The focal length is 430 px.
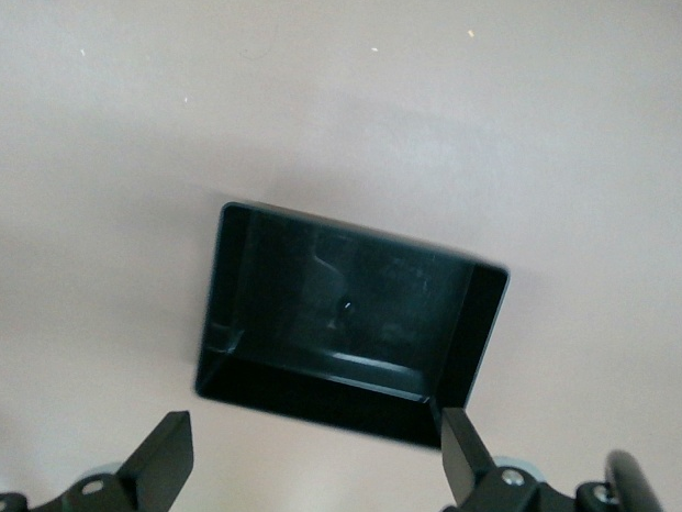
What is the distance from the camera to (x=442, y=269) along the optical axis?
550 mm

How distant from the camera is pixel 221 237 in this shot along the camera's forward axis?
50.4 cm

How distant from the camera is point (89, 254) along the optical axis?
57.9 cm

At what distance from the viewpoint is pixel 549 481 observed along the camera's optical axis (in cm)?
61.2

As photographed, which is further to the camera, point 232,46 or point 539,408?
point 539,408

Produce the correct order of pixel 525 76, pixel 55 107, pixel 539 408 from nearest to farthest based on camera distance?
pixel 525 76, pixel 55 107, pixel 539 408

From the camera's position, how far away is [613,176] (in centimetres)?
51.7

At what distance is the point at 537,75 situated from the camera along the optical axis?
499 millimetres

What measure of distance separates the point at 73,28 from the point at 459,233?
1.773ft

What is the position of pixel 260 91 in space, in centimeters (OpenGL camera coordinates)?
(-9.8, 20.1, -52.3)

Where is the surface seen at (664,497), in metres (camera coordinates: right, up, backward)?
(0.471, -0.351, -0.605)

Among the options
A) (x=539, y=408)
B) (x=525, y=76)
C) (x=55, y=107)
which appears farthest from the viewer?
(x=539, y=408)

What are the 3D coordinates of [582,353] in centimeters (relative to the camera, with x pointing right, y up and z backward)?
(32.8, -13.2, -56.8)

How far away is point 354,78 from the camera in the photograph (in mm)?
513

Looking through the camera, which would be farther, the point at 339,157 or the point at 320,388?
the point at 320,388

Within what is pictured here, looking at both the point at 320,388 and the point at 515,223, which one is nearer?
the point at 515,223

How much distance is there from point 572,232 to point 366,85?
1.044ft

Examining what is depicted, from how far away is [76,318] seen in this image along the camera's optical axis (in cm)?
60.2

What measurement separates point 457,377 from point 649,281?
0.914 ft

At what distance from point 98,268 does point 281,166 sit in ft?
0.961

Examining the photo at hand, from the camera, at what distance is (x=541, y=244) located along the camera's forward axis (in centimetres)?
54.1

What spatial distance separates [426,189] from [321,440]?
0.389 metres

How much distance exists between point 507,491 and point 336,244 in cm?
46.3
